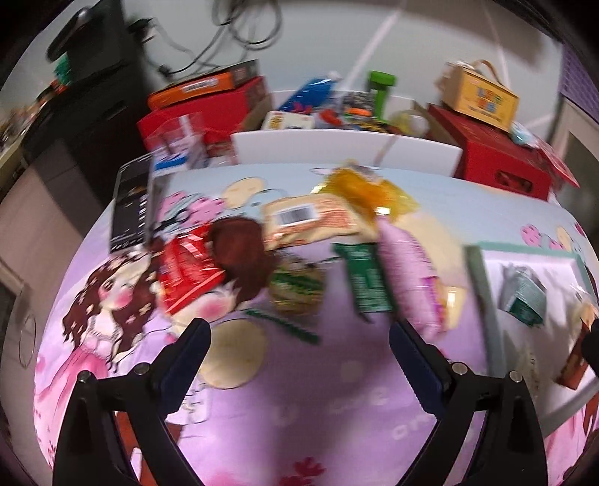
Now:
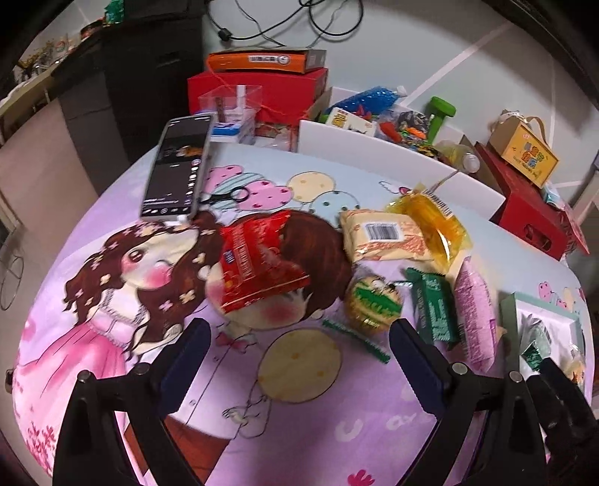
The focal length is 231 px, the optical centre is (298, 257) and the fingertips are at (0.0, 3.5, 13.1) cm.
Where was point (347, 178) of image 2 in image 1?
[278, 175]
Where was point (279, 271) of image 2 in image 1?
[199, 273]
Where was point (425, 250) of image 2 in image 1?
[352, 222]
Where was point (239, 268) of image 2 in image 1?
[170, 276]
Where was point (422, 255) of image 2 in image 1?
[351, 228]
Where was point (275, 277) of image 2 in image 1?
[197, 278]
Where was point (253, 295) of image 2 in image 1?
[186, 297]
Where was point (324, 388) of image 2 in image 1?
[253, 373]
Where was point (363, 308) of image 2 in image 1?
[282, 292]
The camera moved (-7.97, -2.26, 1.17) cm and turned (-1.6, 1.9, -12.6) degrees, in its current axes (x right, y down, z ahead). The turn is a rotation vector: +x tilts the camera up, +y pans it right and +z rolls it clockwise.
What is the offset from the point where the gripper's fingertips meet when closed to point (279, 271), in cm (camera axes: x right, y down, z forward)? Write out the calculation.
Same point in image 1: (199, 273)
Lens distortion: too large to triangulate
Depth ≈ 17.2 cm
Right of the camera = (x − centre x) × depth ÷ focal length = (279 − 298) × 17.2 ÷ 231 = -1.4 cm
Down from the camera = (y − centre y) × depth ÷ focal length = (271 − 257) × 17.2 ÷ 231 = 1.0 cm
Offset = (right, down, depth) − fingertips = (-1.4, 1.0, 17.2) − (0.0, 3.5, 13.1) = (-1.4, -2.5, 4.1) cm
Between the fingers? no
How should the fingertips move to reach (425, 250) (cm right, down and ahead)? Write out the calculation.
Same point in image 1: (352, 222)
Lens distortion: too large to triangulate
Depth ≈ 21.3 cm
Right of the camera ≈ 13.1 cm
Down from the camera ≈ -0.7 cm
Offset = (right, down, depth) − fingertips = (13.1, -0.7, 21.3) − (0.0, 3.5, 13.1) = (13.1, -4.2, 8.2) cm
Between the fingers? no
